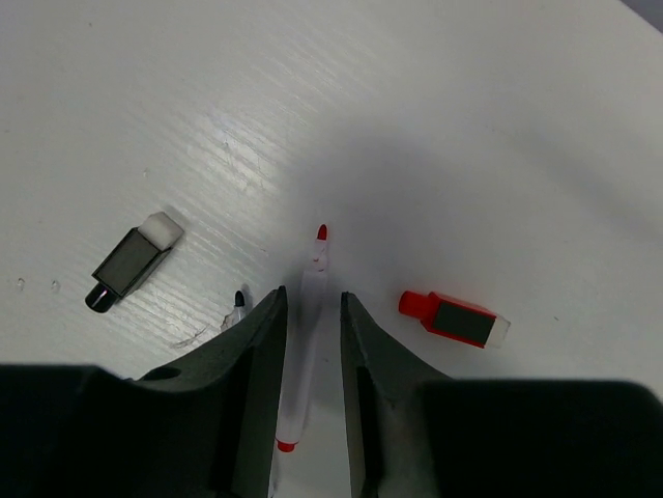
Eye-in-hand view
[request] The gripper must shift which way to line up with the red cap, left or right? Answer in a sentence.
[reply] To bring the tool in line with the red cap, nudge it right.
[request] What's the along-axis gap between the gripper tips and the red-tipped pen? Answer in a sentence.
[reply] Along the gripper's pointing direction, the red-tipped pen lies ahead of the fingertips by 0.3 inches.
